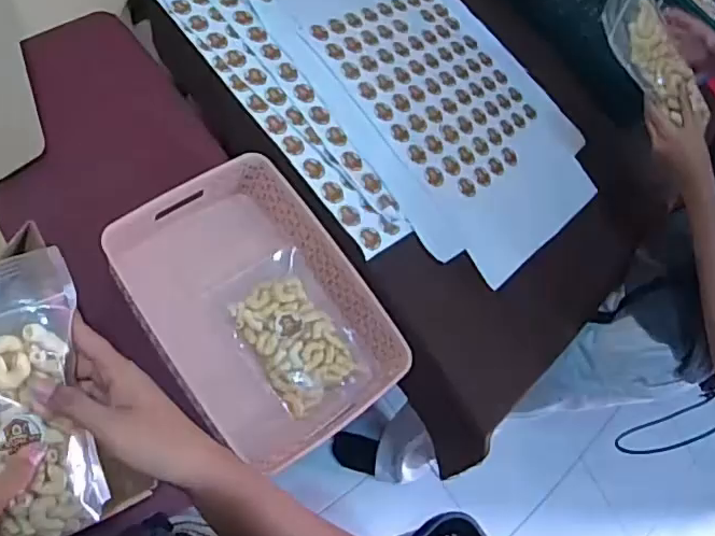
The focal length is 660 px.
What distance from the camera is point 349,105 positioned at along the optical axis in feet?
3.014

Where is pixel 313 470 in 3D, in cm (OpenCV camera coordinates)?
(-7.7, 48.1, 153.6)

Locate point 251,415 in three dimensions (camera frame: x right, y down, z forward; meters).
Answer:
(-0.109, 0.166, 0.725)

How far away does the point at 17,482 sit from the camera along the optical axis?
376mm

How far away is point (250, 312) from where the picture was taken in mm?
756

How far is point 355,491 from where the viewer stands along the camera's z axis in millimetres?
1628

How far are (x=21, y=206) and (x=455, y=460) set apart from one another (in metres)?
0.618

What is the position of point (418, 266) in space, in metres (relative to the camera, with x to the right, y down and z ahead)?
(0.080, 0.000, 0.859)

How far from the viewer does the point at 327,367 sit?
2.487 ft

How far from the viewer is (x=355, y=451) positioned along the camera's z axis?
160.0 cm

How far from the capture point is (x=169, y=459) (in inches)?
15.87

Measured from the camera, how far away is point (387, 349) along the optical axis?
30.15 inches

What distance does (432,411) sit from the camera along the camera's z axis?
32.13 inches

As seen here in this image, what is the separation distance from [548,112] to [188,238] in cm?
66.6
